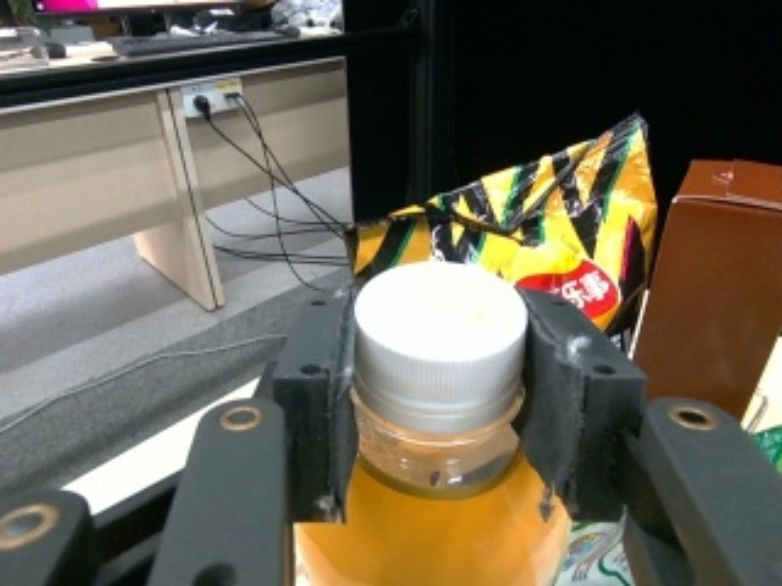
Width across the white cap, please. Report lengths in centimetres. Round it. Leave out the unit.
3
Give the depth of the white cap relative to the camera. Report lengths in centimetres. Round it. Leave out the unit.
9
